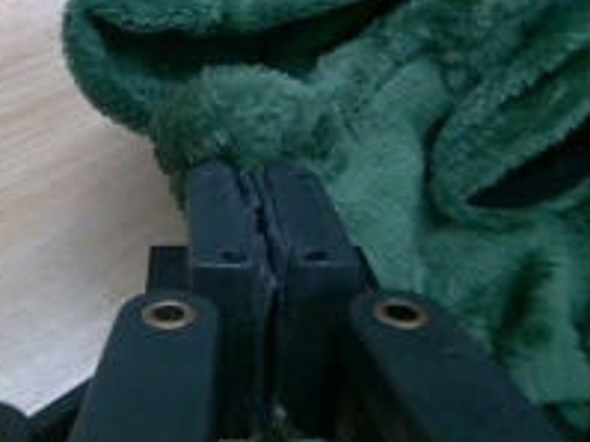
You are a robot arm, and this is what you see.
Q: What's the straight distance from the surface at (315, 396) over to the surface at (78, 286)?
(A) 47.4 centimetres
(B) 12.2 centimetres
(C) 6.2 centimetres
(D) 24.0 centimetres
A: B
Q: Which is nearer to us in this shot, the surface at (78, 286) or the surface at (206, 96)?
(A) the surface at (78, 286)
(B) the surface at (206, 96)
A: B
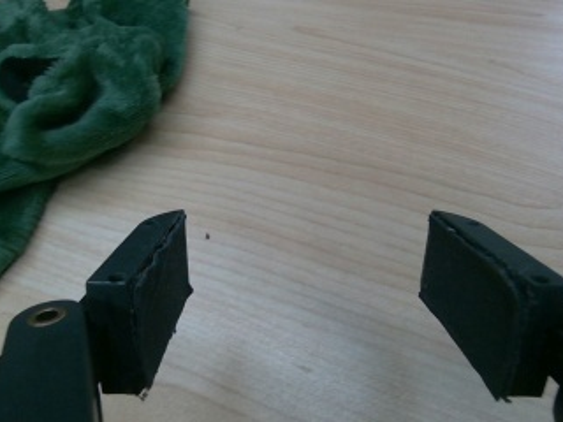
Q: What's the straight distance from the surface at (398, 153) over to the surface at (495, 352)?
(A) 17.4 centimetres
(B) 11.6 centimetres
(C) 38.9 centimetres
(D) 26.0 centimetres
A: B
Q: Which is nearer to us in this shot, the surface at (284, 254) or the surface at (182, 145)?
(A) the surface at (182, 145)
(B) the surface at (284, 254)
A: B
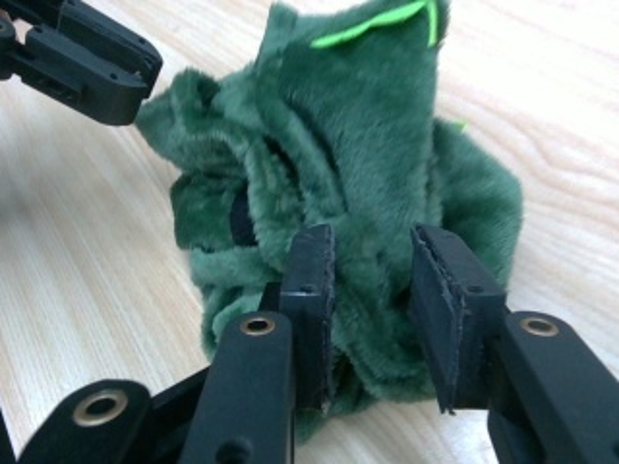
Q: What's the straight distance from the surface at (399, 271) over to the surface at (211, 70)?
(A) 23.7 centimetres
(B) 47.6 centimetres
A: A
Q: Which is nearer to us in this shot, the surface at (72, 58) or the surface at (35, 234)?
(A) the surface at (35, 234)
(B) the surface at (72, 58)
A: B
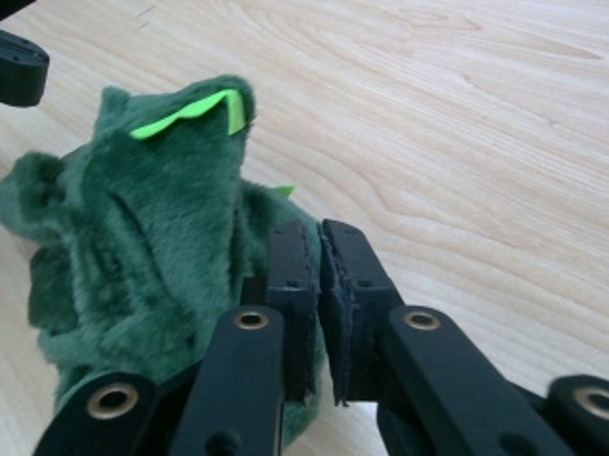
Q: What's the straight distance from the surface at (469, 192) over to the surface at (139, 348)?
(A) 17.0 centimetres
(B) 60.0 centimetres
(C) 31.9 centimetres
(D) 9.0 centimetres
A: A
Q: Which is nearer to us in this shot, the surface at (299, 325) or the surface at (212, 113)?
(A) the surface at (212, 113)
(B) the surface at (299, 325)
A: B
